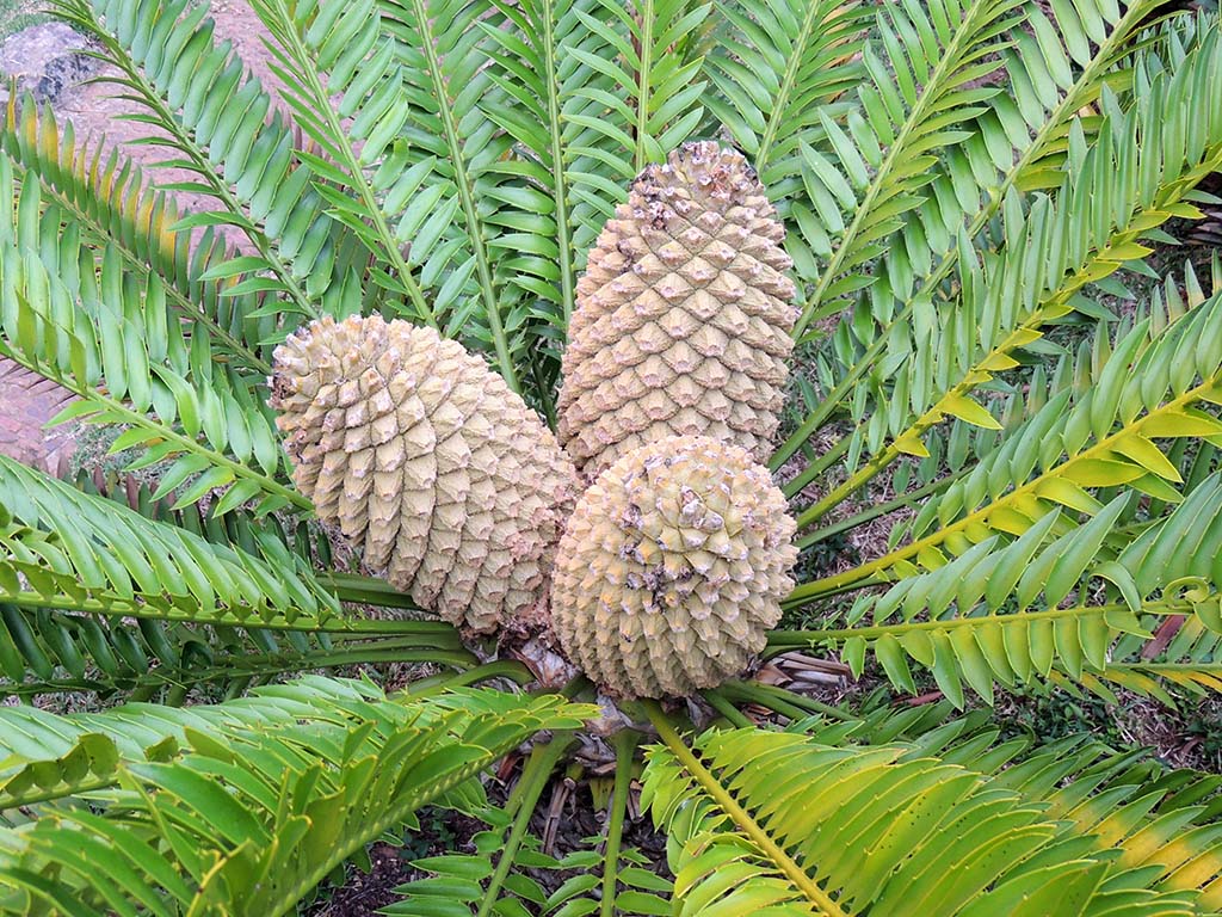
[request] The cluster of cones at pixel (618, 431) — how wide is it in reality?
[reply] 0.45 m
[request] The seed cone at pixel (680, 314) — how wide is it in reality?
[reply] 0.22 m
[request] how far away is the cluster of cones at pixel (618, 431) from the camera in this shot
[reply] 1.63 m
